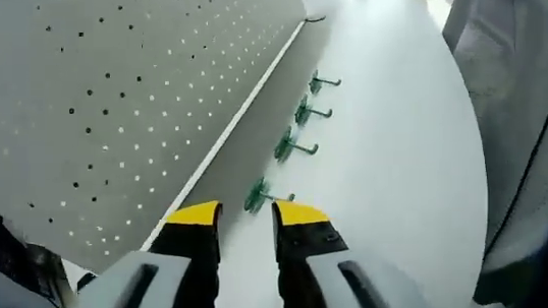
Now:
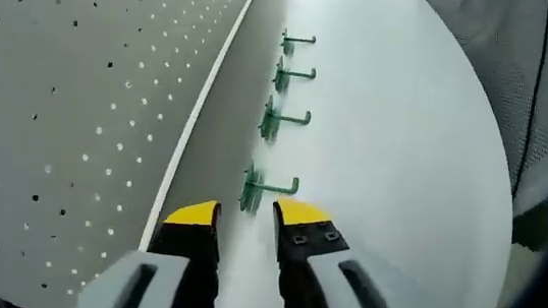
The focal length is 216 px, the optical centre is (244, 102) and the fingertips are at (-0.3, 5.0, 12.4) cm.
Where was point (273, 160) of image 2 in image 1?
[282, 178]
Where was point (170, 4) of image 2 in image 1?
[213, 23]
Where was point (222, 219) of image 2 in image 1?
[224, 219]
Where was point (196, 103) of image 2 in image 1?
[221, 134]
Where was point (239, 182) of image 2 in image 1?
[247, 190]
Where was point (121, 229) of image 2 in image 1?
[136, 223]
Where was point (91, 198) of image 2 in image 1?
[118, 196]
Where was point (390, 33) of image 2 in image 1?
[409, 83]
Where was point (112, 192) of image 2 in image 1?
[136, 194]
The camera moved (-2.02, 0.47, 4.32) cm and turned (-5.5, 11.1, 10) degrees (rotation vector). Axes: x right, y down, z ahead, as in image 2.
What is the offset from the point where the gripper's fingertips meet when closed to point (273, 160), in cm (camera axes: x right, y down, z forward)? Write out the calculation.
Same point in image 1: (282, 178)
Lens distortion: too large to triangulate
Estimated depth: about 18.9 cm
Right of the camera: about 2.7 cm
Down from the camera: about 5.2 cm
From the fingertips = (right, down, depth) - fingertips = (2.7, 5.2, 18.9) - (-0.3, 5.0, 12.4) = (3.0, 0.2, 6.5) cm
Is that point where the fingertips would close? no
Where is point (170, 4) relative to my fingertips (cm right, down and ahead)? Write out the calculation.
Same point in image 1: (213, 23)
Lens distortion: too large to triangulate
Estimated depth: about 22.8 cm
Right of the camera: about -8.8 cm
Down from the camera: about -11.7 cm
From the fingertips = (right, down, depth) - fingertips = (-8.8, -11.7, 22.8) - (-0.3, 5.0, 12.4) = (-8.5, -16.7, 10.4) cm
Is that point where the fingertips would close? no
